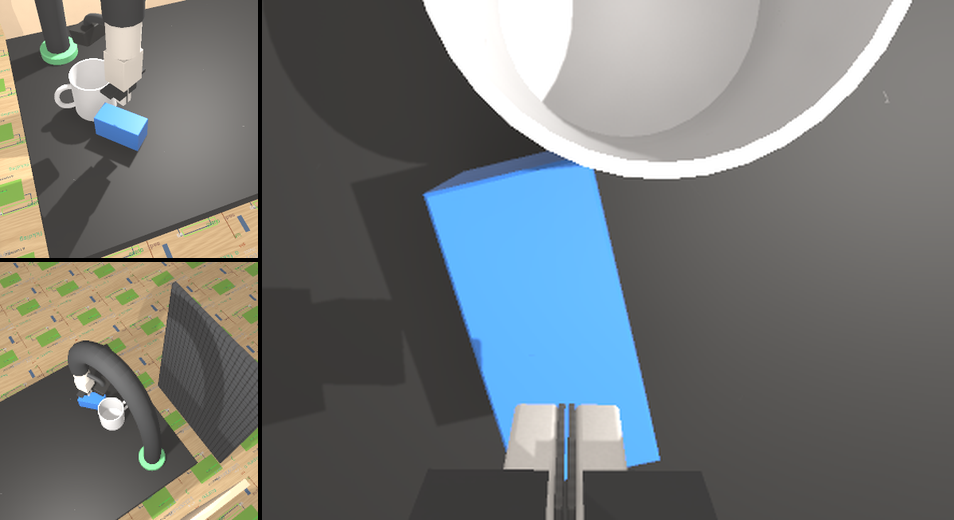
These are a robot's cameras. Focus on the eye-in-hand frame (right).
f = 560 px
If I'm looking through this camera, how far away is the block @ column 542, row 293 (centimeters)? Around 15.2cm.
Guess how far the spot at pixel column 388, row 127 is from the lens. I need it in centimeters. I'd estimate 19.0cm.
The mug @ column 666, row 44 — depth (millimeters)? I'd say 184mm.
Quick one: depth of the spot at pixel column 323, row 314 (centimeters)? 20.7cm or so.
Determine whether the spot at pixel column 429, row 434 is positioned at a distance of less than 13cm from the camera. No.
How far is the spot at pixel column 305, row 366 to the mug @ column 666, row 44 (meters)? Estimated: 0.176m.
